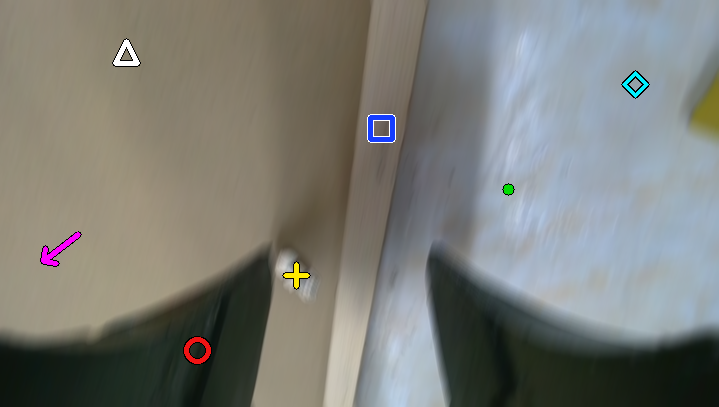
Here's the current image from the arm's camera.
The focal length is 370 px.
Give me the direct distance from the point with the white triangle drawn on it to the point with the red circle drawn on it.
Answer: ~4.7 inches
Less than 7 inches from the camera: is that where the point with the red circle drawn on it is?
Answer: yes
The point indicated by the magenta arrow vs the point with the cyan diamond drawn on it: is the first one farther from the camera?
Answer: yes
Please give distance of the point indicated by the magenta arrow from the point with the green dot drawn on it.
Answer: ~9.1 inches
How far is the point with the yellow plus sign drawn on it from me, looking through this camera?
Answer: ~6.6 inches
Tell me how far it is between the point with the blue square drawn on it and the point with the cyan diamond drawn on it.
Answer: ~3.3 inches
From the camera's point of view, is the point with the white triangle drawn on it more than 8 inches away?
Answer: no
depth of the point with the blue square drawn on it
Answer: ~5.3 inches
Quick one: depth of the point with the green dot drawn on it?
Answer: ~5.5 inches
